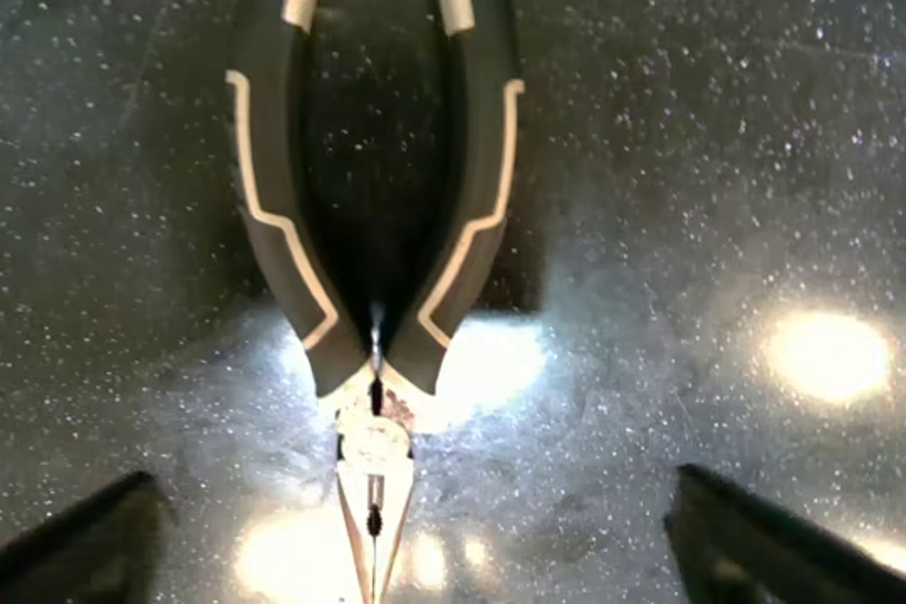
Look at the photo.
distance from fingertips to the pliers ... 1.3 inches
